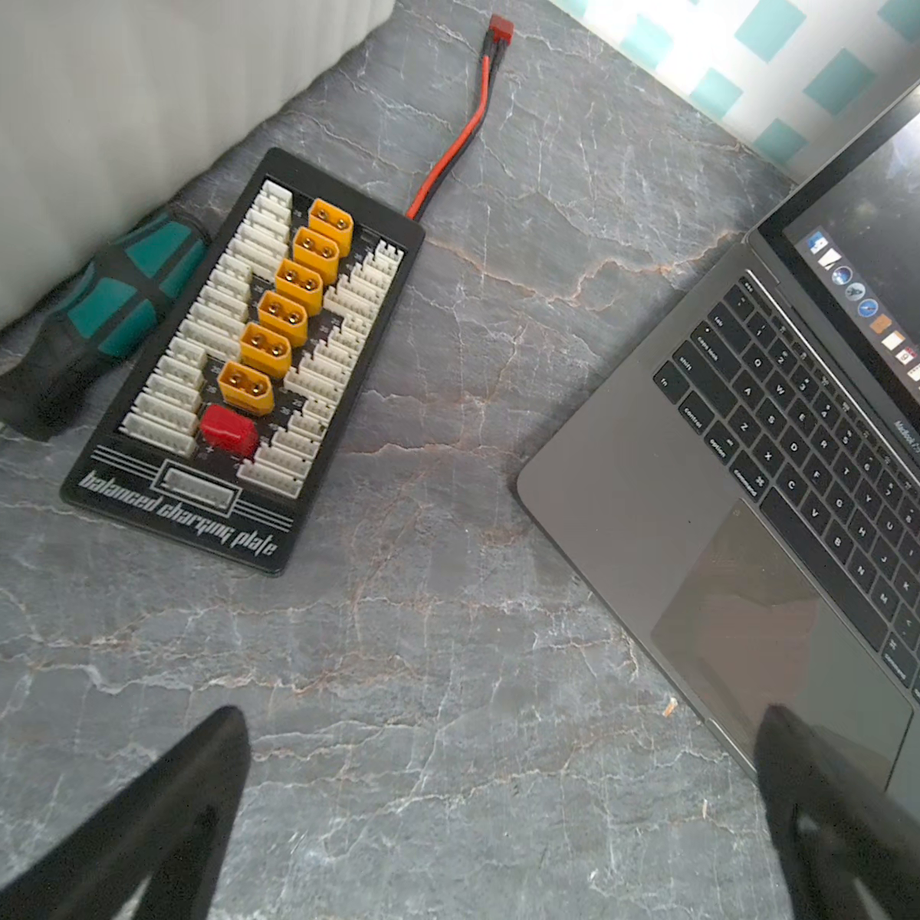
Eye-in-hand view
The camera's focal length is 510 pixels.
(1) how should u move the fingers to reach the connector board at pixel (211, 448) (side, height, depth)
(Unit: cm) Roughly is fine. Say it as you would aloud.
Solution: nine centimetres to the left, then one centimetre up, then nine centimetres forward
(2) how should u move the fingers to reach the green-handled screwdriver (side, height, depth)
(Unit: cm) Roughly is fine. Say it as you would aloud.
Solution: twelve centimetres to the left, then six centimetres up, then eleven centimetres forward
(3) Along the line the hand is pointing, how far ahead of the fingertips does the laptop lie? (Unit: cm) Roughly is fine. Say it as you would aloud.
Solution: twenty centimetres
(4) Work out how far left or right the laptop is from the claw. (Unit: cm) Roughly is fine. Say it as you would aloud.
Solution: twenty-three centimetres to the right
